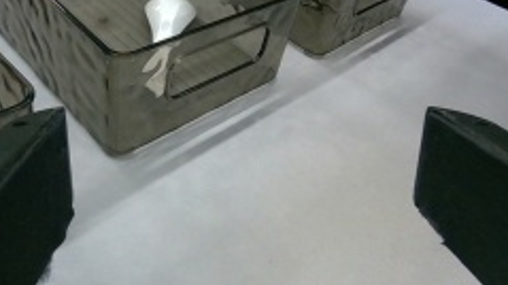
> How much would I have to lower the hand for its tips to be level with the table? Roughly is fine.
13 cm
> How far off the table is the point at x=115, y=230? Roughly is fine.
0 cm
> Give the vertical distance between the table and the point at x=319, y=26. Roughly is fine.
3 cm
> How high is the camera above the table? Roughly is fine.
21 cm
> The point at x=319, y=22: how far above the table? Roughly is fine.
3 cm
